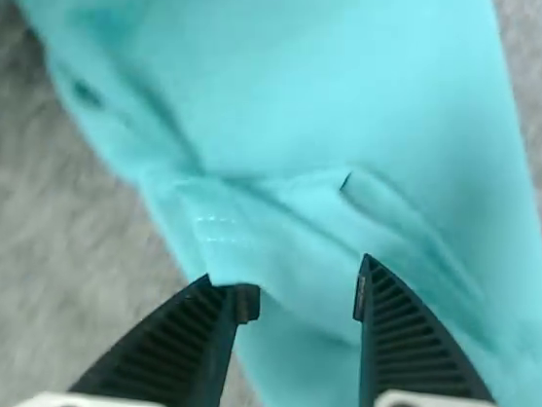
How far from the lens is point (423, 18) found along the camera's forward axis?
143 millimetres

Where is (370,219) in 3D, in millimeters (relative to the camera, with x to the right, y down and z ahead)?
(34, 6, 151)

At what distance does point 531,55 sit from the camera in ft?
0.52

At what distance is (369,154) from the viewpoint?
149 mm

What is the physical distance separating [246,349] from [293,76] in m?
0.09

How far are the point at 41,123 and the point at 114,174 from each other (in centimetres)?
2.6

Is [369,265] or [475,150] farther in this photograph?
[475,150]

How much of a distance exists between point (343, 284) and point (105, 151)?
3.50 inches

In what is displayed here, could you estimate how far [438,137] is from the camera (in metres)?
0.15

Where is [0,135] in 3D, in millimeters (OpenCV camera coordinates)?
(-83, -21, 139)

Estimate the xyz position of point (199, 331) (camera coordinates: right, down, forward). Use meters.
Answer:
(-0.016, 0.028, 0.098)

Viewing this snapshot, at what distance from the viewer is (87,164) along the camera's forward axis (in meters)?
0.14

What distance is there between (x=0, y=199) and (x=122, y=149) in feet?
0.14

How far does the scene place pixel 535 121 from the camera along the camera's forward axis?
0.16m

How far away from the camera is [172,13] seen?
13.2 centimetres

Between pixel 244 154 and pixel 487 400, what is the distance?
0.10m

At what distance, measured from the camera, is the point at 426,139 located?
0.15m

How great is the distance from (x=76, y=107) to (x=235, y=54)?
51 millimetres

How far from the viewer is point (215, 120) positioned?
5.49 inches

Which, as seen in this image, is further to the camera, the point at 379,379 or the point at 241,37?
the point at 241,37

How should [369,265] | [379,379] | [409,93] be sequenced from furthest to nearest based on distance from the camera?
[409,93], [369,265], [379,379]

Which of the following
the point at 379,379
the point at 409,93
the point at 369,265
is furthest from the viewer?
the point at 409,93

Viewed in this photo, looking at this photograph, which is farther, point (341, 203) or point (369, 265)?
point (341, 203)
